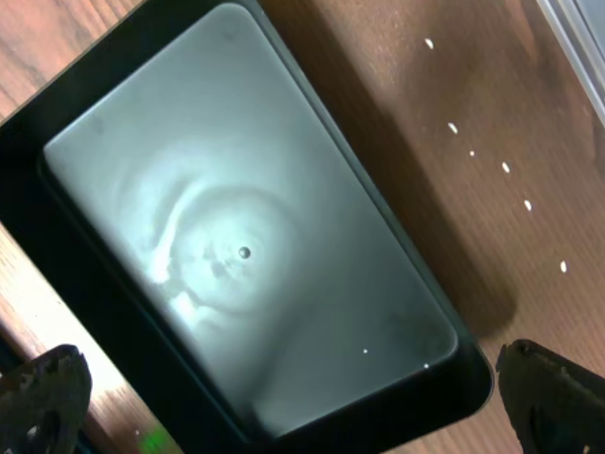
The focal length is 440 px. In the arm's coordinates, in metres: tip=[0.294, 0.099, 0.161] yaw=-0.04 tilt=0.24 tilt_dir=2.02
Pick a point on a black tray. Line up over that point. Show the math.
Black tray: pixel (269, 318)
Where the gripper would land: (321, 197)
Gap right in the image ≈ -0.031 m
Gap up in the image ≈ -0.081 m
Image right, in the arm's axes = (cos(yaw), sin(yaw)) = (cos(-0.04), sin(-0.04)) = (0.999, -0.040)
Image up, in the arm's axes = (-sin(yaw), cos(yaw)) = (0.040, 0.999)
Move = gap right · image right + gap up · image up = -0.031 · (0.999, -0.040) + (-0.081) · (0.040, 0.999) = (-0.034, -0.080) m
New position = tip + move = (0.294, 0.099) + (-0.034, -0.080) = (0.260, 0.019) m
Length of the move = √((-0.034)² + (-0.080)²) = 0.087 m
Lined up to begin with (within 0.02 m)? 0.087 ≥ 0.02, so no
